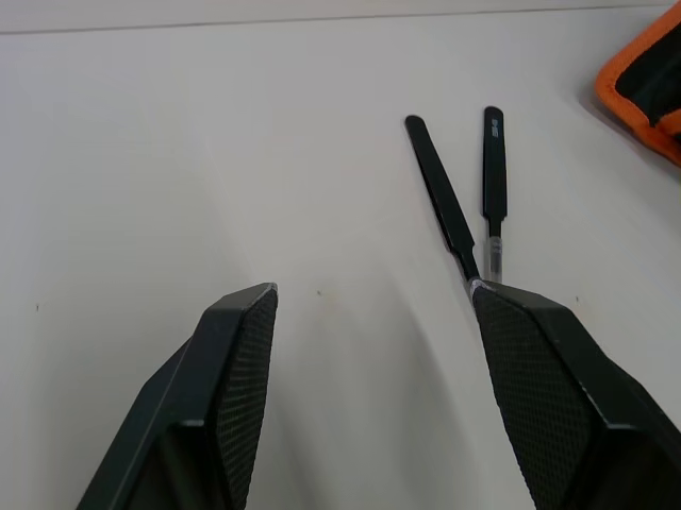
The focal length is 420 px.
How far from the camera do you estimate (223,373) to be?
61 millimetres

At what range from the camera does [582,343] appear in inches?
2.55

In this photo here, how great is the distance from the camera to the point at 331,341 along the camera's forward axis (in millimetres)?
125

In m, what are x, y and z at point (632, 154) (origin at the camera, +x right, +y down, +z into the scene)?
(0.146, -0.050, 0.206)

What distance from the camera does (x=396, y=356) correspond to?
0.125m

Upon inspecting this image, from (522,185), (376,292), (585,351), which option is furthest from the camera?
(522,185)

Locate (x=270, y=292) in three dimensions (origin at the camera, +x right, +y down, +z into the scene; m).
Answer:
(-0.014, 0.008, 0.087)

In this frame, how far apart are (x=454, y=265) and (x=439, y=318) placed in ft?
0.077

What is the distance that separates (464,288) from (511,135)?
0.096 m

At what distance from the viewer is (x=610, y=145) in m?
0.207

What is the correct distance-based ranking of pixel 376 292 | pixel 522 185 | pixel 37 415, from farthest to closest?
pixel 522 185 > pixel 376 292 > pixel 37 415

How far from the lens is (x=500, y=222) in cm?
16.3

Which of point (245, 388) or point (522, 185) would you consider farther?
point (522, 185)

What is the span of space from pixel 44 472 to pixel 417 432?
91mm

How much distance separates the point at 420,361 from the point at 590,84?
0.210 metres

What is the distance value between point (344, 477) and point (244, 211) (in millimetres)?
91

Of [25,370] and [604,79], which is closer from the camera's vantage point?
[25,370]

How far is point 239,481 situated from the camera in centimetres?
6.5

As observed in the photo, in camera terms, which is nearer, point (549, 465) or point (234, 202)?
point (549, 465)

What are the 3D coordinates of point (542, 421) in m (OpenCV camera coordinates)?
(0.032, 0.027, 0.066)

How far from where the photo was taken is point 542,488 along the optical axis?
0.067m

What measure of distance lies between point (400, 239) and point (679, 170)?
0.158 metres

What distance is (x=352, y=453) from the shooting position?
0.108 meters
